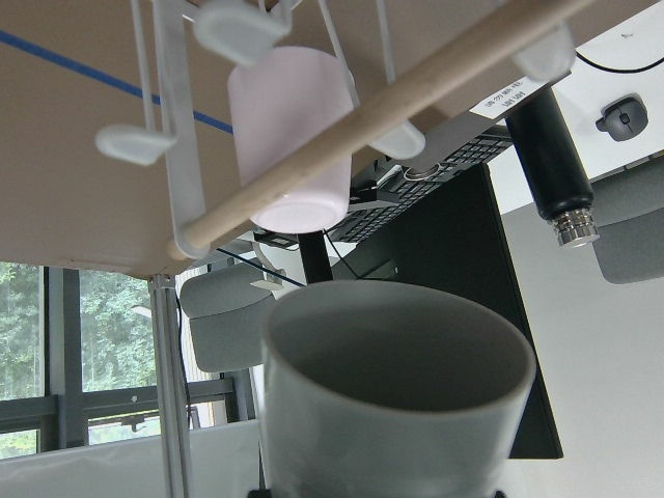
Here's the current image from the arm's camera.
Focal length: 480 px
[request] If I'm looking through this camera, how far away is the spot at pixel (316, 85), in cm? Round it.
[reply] 25cm from the camera.
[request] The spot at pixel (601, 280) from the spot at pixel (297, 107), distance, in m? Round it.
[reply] roughly 2.24m
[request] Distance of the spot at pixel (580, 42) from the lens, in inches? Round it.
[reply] Close to 17in.
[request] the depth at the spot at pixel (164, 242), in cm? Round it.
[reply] It's about 66cm away.
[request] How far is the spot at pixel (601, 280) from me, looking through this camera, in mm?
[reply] That's 2122mm.
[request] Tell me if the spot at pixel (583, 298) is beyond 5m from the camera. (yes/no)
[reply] No.
